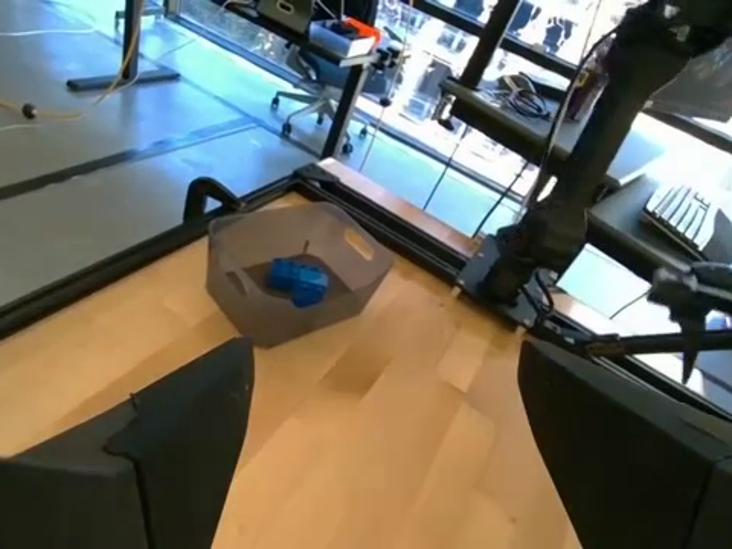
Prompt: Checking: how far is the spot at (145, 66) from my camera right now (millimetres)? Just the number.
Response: 3471

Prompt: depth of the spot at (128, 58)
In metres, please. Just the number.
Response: 3.08

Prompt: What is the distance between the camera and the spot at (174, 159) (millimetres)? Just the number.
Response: 2677

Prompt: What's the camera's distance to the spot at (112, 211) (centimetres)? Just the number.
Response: 216

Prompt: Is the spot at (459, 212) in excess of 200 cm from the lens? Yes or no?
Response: yes

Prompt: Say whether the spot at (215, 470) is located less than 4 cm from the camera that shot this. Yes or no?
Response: no

